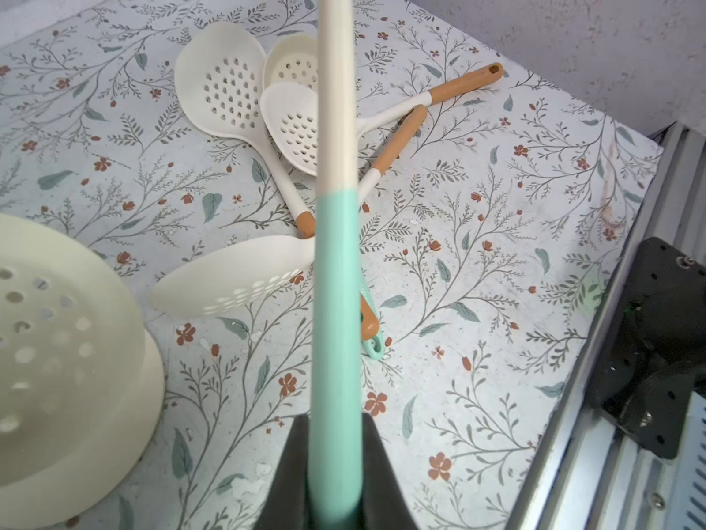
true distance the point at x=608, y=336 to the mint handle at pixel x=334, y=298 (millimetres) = 341
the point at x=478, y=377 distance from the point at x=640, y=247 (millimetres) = 247
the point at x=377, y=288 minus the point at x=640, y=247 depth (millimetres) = -56
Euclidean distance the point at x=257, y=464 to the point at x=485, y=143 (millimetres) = 406
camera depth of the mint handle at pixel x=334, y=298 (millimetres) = 67
